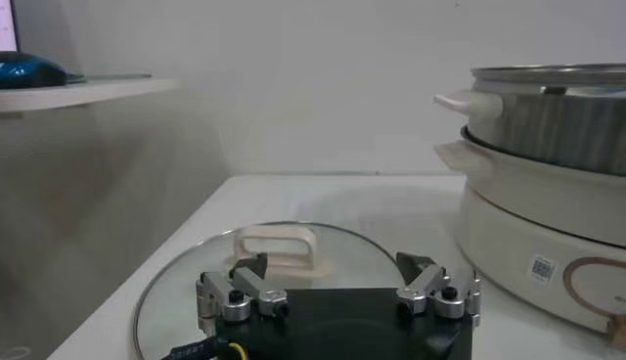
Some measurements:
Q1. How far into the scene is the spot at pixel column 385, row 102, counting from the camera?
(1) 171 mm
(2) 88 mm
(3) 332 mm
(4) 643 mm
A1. (4)

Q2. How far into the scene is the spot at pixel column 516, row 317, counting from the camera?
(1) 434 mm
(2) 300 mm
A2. (2)

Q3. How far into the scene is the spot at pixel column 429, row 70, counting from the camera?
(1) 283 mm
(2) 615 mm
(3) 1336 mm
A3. (2)

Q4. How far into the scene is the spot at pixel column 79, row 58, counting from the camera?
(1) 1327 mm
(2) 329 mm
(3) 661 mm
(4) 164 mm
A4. (3)

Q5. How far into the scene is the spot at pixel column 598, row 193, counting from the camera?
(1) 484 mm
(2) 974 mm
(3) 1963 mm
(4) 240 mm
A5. (4)

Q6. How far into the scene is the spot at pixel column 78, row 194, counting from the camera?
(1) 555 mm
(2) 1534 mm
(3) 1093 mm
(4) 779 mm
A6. (4)

